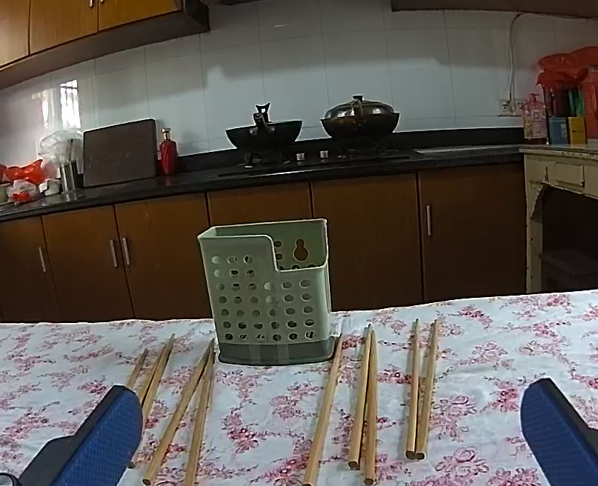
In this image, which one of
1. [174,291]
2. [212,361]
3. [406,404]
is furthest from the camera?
[174,291]

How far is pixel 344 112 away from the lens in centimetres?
171.5

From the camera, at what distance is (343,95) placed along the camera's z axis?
2.033m

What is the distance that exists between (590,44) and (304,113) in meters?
1.543

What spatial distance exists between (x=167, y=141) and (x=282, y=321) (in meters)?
1.805

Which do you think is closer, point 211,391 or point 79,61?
point 211,391

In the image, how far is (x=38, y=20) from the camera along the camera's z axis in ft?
5.609

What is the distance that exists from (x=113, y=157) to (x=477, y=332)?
2.045 metres

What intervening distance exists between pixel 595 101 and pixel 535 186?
647mm

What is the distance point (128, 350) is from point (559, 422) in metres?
0.537

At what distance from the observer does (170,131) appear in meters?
2.136

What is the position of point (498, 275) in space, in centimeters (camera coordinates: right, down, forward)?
(74.1, 11.8, 159.0)

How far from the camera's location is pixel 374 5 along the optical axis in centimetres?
193.7

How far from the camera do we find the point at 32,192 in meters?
2.105

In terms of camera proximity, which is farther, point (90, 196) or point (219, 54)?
point (219, 54)

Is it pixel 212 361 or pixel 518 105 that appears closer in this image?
pixel 212 361

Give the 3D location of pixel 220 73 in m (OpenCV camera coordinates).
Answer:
(-0.383, -0.807, 2.063)

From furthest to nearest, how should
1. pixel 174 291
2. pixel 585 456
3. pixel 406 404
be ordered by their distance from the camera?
pixel 174 291
pixel 406 404
pixel 585 456

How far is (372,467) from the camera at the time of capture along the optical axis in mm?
290

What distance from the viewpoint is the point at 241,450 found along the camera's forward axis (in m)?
0.331

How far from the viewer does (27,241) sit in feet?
5.609

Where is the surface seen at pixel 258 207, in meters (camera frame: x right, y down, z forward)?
(-0.143, -0.126, 1.601)

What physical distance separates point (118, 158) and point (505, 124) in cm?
188.8
